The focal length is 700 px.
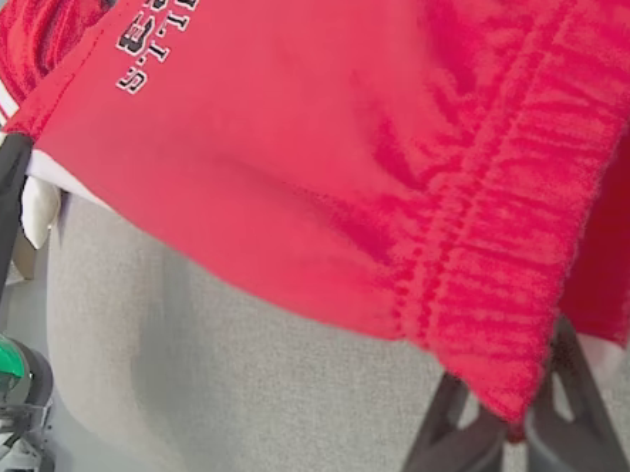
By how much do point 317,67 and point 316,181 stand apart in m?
0.033

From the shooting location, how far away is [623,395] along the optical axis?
138mm

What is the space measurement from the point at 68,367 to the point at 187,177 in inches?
13.24

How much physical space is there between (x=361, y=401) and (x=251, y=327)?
0.078m

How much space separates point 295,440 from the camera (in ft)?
0.831

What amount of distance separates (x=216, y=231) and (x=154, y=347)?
0.197 m

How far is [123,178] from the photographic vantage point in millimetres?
248

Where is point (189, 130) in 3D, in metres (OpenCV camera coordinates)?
(-0.036, -0.031, 0.228)

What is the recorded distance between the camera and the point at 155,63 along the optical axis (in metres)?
0.265

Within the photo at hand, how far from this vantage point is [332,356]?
23.5 centimetres

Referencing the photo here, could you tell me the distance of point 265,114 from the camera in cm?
19.9

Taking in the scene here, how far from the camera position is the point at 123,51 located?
0.955 ft

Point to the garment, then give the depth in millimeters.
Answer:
(421, 33), 155 millimeters

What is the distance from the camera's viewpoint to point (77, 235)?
0.518 metres

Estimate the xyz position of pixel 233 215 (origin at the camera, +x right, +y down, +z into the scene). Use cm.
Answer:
(-2.0, -0.5, 19.2)
